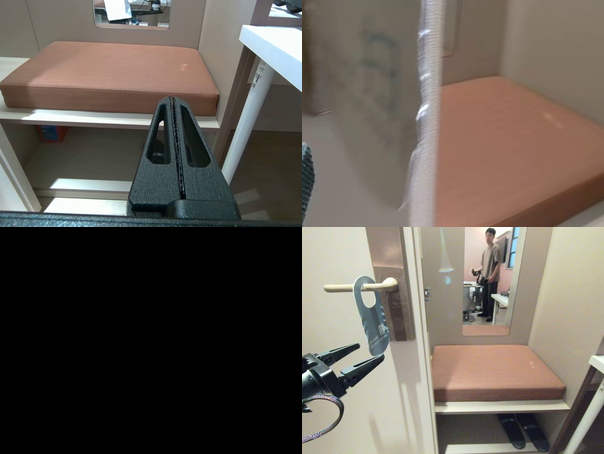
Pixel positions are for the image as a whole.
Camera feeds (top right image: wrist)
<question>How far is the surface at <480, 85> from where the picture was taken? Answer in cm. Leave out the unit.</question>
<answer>107.8</answer>
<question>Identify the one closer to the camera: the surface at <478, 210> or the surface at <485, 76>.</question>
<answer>surface at <478, 210></answer>
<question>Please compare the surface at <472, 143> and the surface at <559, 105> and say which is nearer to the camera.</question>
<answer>surface at <472, 143></answer>
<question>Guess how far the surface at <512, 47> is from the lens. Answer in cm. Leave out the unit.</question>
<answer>111.2</answer>
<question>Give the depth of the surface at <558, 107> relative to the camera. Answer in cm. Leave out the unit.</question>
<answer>100.5</answer>
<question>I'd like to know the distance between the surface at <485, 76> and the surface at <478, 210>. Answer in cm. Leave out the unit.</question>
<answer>55.1</answer>
